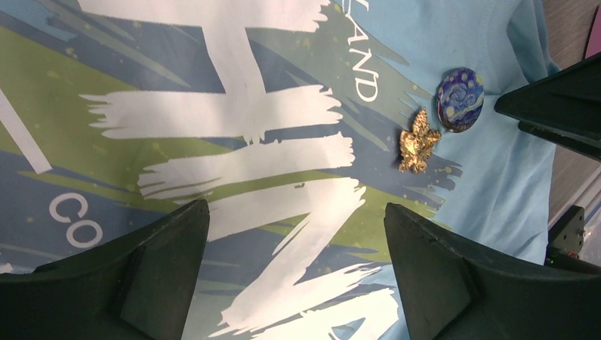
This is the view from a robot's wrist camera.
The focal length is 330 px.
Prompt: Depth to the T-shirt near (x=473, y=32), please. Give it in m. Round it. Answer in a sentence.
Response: The T-shirt near (x=473, y=32) is at a depth of 0.22 metres.

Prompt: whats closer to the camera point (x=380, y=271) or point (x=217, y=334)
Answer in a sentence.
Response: When point (x=380, y=271) and point (x=217, y=334) are compared by distance to the camera, the closer is point (x=217, y=334).

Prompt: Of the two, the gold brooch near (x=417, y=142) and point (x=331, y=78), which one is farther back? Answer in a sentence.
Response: Between the gold brooch near (x=417, y=142) and point (x=331, y=78), the one lying at greater depth is the gold brooch near (x=417, y=142).

